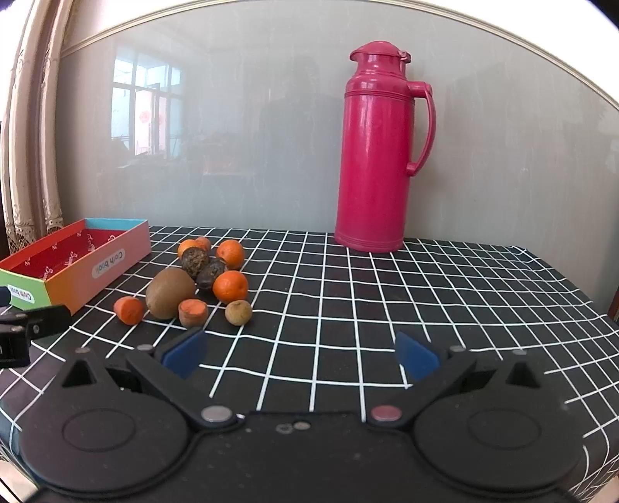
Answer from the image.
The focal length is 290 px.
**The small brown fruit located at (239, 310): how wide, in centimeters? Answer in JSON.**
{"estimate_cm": 2.8}

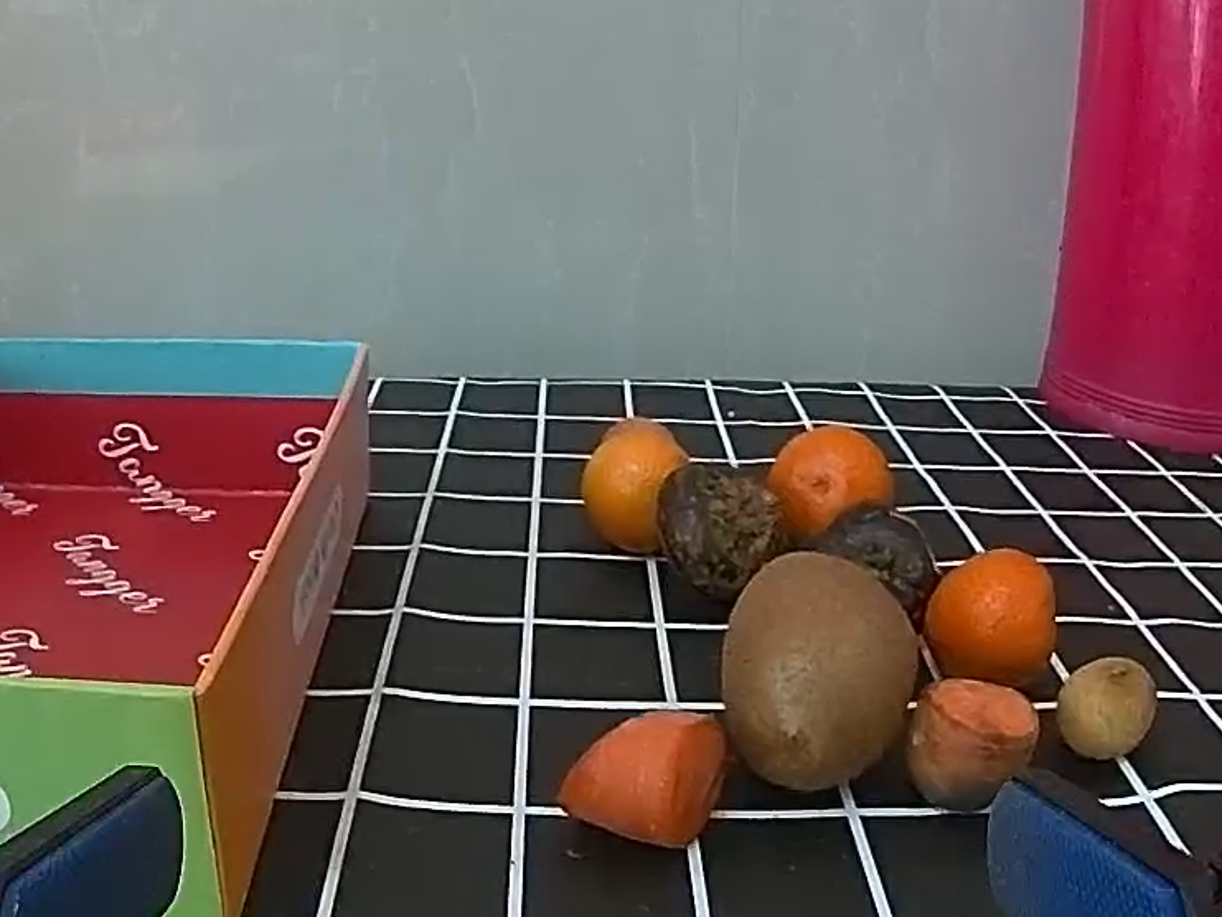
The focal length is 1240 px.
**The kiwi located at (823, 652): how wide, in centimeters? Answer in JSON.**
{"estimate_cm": 4.7}

